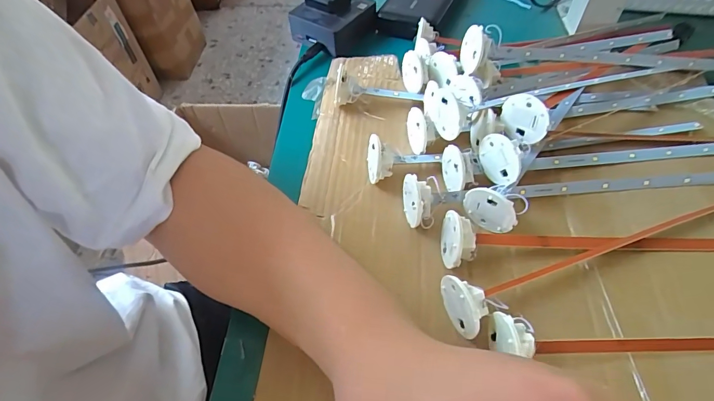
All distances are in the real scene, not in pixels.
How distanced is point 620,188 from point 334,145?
235 mm

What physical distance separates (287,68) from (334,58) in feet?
4.80

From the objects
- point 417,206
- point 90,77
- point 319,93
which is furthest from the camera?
point 319,93

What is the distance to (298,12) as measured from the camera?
1.475ft

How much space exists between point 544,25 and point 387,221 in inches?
14.07

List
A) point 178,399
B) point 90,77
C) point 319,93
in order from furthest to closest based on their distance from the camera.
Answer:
point 319,93, point 178,399, point 90,77

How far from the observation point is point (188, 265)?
10.45 inches

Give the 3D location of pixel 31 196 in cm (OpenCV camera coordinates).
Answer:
(-17.0, -0.2, 21.1)

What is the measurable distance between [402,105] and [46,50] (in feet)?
0.88

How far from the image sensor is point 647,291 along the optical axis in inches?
10.68

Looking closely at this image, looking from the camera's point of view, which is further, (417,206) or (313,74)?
(313,74)

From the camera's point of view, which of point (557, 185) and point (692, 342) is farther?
point (557, 185)

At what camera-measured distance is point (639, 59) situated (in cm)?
37.7

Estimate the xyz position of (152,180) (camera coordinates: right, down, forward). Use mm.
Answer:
(-125, -12, 246)

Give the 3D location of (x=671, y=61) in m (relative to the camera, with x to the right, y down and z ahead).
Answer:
(0.295, -0.131, 0.380)

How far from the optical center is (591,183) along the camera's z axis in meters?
0.32

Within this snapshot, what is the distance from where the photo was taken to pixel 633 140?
341 mm

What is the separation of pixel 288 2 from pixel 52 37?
7.559ft

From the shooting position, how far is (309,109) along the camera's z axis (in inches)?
15.99

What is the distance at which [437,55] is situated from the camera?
14.48 inches

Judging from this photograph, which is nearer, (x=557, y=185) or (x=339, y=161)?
(x=557, y=185)

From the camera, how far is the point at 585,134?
0.34 metres

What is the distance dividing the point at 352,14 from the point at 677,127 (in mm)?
331
